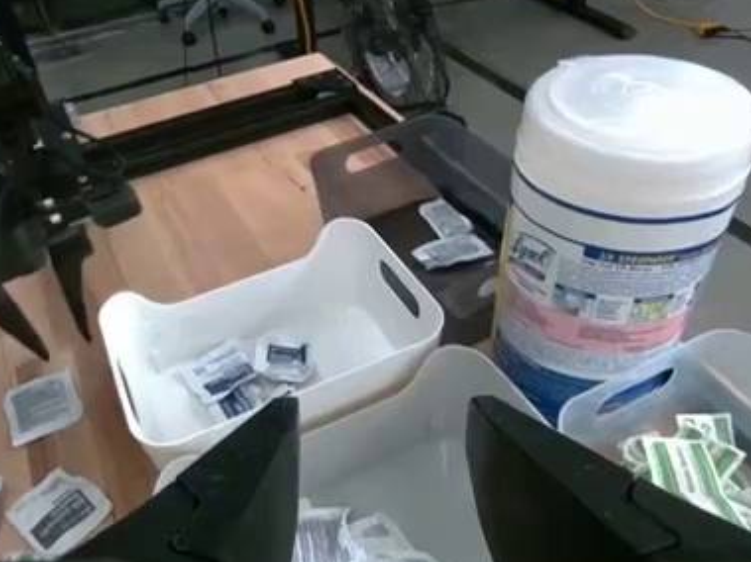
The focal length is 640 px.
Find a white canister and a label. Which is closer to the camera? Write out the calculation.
White canister: pixel (643, 123), depth ≈ 27.9 cm
Label: pixel (593, 299), depth ≈ 31.8 cm
Compare the depths: 27.9 < 31.8
Answer: white canister
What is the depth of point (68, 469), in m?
0.421
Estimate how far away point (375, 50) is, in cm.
205.0
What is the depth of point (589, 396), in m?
0.338
